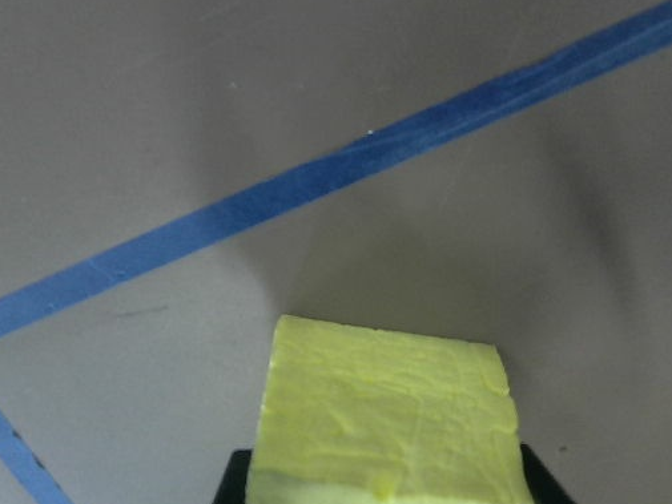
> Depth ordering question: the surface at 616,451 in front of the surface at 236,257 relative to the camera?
no
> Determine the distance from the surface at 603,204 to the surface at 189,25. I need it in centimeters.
11.2 centimeters
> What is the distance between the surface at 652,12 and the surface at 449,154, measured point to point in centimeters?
5.6 centimeters
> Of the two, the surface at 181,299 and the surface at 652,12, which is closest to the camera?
the surface at 652,12
